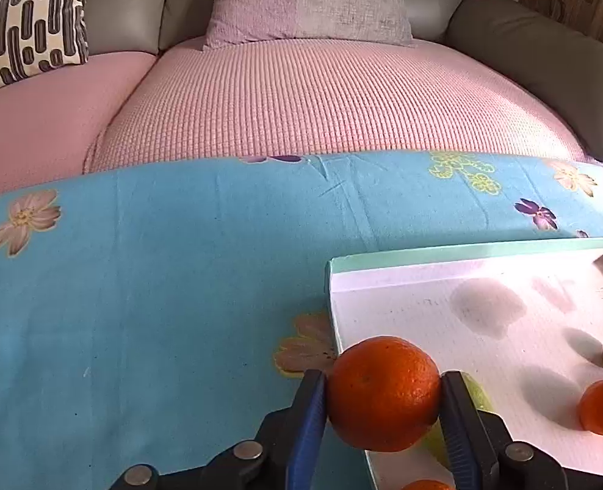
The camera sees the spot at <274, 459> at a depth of 2.8 inches.
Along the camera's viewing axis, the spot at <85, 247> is 10.4 inches out.
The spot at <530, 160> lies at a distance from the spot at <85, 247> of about 19.0 inches.
